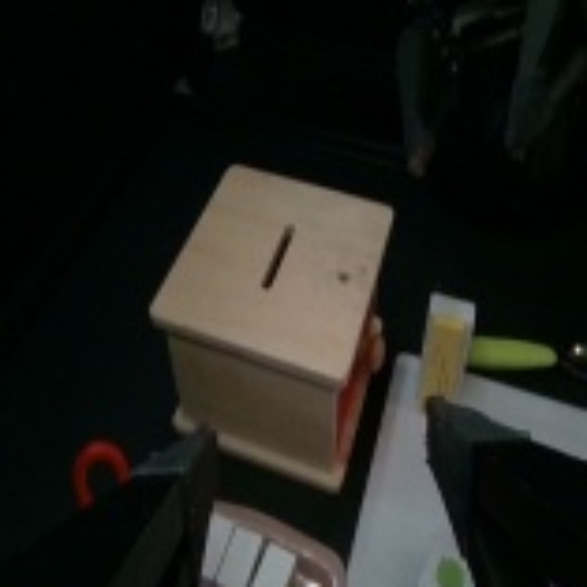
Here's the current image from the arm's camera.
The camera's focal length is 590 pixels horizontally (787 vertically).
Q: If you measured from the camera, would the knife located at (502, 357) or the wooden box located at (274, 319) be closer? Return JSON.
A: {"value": "wooden box"}
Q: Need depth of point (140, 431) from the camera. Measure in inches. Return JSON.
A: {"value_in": 18.7}
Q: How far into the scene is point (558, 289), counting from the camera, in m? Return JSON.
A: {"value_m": 0.551}
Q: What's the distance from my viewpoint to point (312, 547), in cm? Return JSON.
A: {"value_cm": 40.7}
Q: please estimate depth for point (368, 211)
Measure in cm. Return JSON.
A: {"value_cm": 46.1}
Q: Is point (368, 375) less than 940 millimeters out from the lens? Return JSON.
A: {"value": true}
